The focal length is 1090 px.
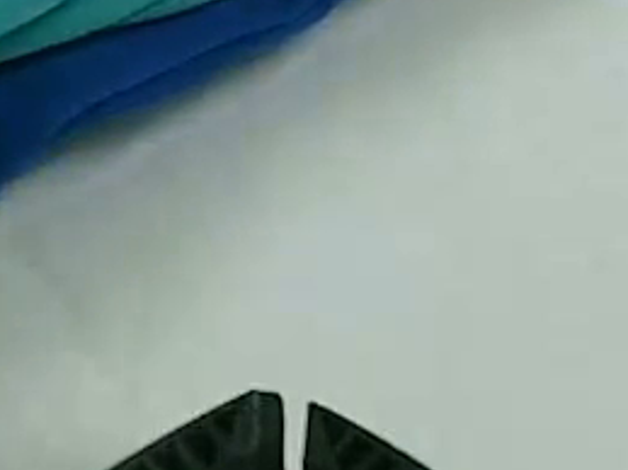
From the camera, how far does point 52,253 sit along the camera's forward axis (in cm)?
18.6

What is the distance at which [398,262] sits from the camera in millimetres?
178

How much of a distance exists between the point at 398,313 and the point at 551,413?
2.9 cm

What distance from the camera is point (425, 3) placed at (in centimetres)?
18.8

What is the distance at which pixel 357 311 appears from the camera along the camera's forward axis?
177 mm

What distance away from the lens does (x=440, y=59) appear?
186 millimetres

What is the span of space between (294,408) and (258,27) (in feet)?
0.197

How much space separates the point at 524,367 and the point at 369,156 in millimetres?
43

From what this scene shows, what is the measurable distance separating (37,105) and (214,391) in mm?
52

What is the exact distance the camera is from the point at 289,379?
175 millimetres

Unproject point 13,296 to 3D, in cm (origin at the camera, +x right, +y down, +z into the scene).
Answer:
(-5.0, 1.0, 18.5)

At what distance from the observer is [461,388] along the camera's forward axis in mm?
171

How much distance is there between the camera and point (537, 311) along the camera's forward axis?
17.3 cm

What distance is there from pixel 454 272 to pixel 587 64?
42mm

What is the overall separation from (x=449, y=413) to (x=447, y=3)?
70mm

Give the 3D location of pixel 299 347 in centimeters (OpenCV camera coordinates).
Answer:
(-0.2, 1.8, 17.6)

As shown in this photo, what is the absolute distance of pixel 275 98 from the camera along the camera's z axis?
18.8cm

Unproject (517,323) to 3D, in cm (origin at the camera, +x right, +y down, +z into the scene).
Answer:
(3.2, 1.4, 17.3)
